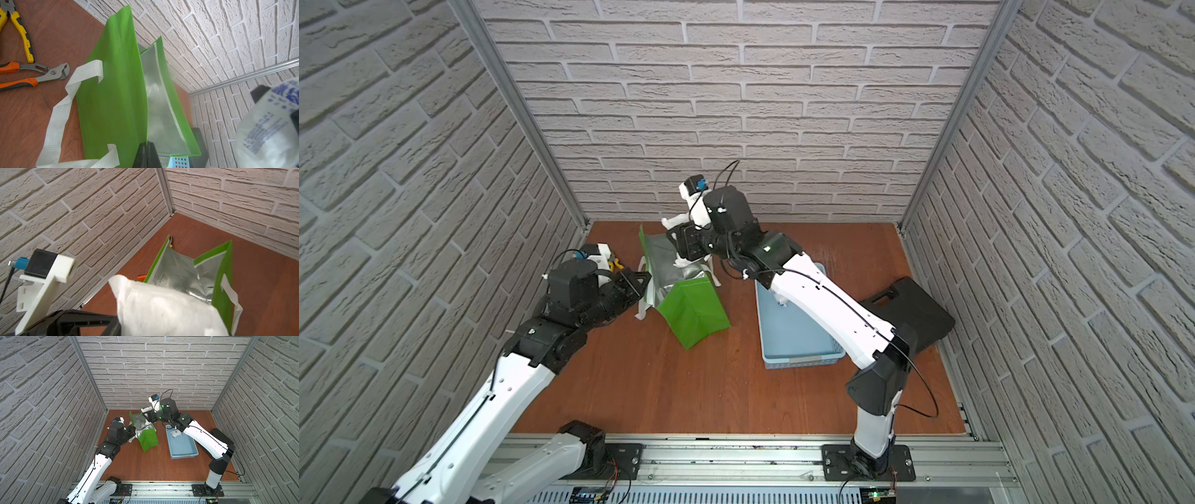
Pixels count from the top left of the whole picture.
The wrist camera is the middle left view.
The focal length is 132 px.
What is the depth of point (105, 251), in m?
0.598
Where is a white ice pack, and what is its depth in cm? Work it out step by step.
Location: (166, 321)
Edges: (118, 319), (222, 319)
Apparent size = 222 - 118 = 104 px
Physical size ≈ 5.7 cm
Depth = focal length * physical size / apparent size = 132 * 5.7 / 104 = 7.2 cm
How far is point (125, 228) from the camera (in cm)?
62.8
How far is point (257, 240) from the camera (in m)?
0.510
